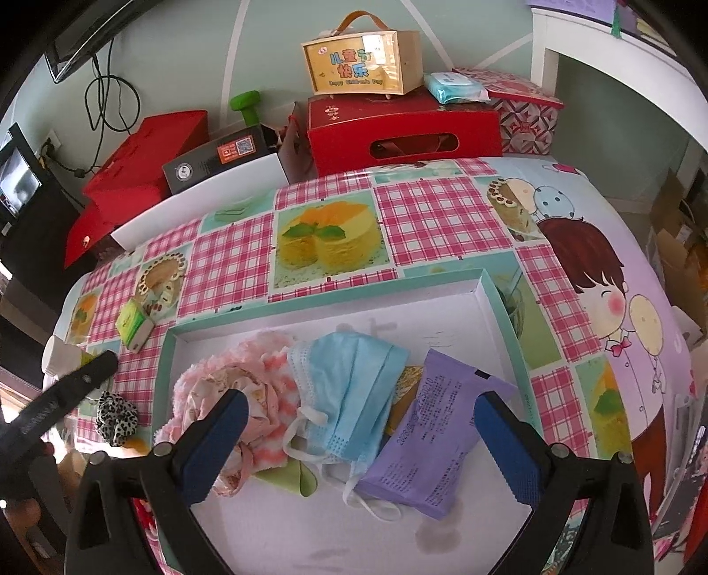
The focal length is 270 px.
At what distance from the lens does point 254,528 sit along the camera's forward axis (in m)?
0.14

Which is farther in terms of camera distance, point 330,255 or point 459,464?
point 330,255

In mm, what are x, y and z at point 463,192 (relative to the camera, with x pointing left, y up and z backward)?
(-120, 136, -272)

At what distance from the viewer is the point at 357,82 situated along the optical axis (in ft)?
1.19

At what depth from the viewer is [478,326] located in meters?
0.20

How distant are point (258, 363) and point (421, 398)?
4.31 inches

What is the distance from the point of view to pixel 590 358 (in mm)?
162

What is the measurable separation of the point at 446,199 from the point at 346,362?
21.4 cm

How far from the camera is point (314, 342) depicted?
0.18m

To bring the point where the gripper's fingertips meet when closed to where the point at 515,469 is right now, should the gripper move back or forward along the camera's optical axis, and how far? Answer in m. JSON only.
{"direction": "back", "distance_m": 0.063}

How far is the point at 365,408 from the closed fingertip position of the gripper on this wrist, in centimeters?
2.5

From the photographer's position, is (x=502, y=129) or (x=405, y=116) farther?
(x=502, y=129)

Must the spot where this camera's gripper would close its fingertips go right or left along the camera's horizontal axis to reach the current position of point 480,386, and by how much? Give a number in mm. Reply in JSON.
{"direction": "right", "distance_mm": 71}

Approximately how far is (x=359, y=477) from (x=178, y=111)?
776 millimetres

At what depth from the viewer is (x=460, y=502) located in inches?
5.41

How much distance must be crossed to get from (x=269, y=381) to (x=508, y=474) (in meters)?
0.15

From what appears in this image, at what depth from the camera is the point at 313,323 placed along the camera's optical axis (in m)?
0.22

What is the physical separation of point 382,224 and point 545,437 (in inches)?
9.52

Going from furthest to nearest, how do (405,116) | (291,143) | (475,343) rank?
(291,143) → (405,116) → (475,343)

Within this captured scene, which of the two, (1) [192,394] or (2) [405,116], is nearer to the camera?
(1) [192,394]

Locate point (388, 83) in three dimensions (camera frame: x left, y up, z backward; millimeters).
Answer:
(-50, 391, -342)

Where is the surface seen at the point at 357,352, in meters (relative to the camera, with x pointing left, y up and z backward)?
(0.001, -0.025, -0.165)

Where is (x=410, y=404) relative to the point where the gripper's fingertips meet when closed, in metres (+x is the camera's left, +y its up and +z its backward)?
(-0.029, -0.017, -0.020)

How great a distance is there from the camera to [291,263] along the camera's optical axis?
0.26 metres

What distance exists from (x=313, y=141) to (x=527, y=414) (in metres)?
0.42

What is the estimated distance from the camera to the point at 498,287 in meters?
0.21

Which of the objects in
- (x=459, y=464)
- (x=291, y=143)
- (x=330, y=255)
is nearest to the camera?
(x=459, y=464)
